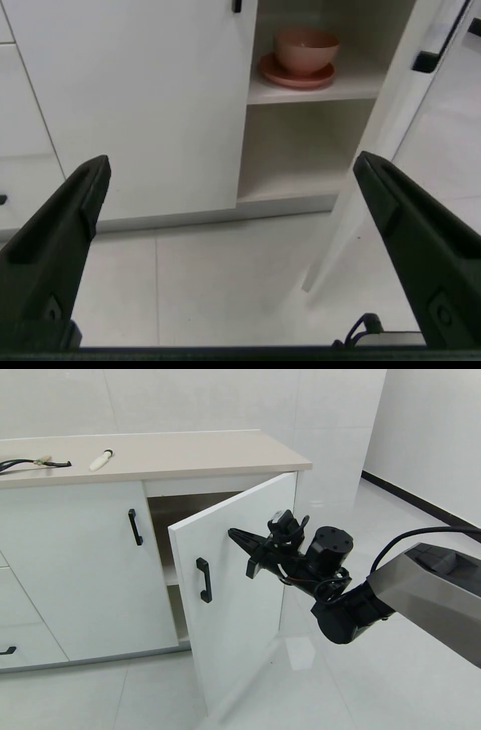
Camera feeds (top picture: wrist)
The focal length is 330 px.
How far is the plate located at <292, 79> to the point at <86, 188>?
a) 67.7 centimeters
b) 44.8 centimeters
a
Compared with the plate located at <292, 79>, is the point at <313, 127> farther from the camera?
a) Yes
b) No
a
how far is it the point at <371, 75> to the point at <250, 154>
a) 16.9 centimeters
b) 177.0 centimeters
c) 36.9 centimeters
d) 80.8 centimeters
c
What is the distance between the camera and the point at <86, 188>?
a) 10.3 centimeters
b) 6.5 centimeters
c) 4.1 centimeters
d) 16.4 centimeters
a
which is nearer, the point at <311, 199> or the point at <217, 202>
a) the point at <217, 202>
b) the point at <311, 199>
a
Quick one: depth of the point at <250, 154>?
a) 370.8 centimeters
b) 190.7 centimeters
c) 721.1 centimeters
d) 98.1 centimeters
d
Range to the point at <371, 75>?
a) 80.3 centimeters
b) 174.0 centimeters
a
What's the range from the camera to the point at <196, 225>?
a) 151.7 centimeters
b) 55.2 centimeters
c) 91.5 centimeters
c
